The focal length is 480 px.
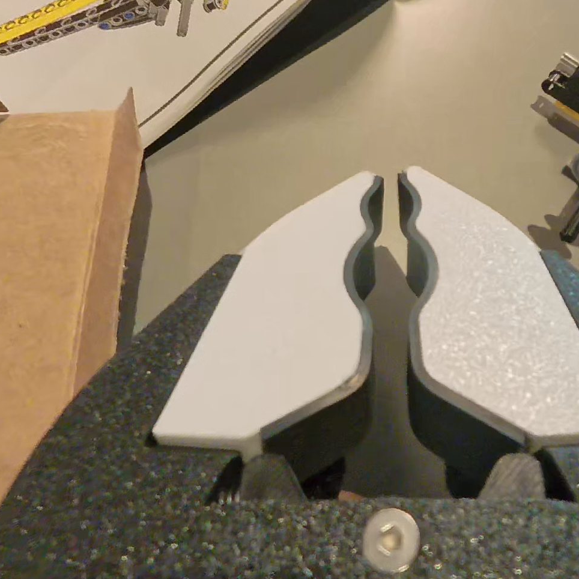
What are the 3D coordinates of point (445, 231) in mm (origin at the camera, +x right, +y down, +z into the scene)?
(33, -12, 96)

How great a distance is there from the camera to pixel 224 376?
0.078 meters

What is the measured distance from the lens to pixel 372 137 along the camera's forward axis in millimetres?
179

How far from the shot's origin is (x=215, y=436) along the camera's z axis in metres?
0.071

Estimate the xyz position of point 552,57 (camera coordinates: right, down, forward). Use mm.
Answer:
(118, -105, 185)

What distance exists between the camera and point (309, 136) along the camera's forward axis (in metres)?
0.181

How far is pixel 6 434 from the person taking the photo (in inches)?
6.11

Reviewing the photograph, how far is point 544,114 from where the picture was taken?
0.582 ft

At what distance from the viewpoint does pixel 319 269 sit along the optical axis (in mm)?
93

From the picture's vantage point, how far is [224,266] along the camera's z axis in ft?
0.321

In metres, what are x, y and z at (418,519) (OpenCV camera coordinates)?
(0.015, 0.024, 0.054)

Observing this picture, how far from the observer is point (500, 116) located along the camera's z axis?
0.585 ft
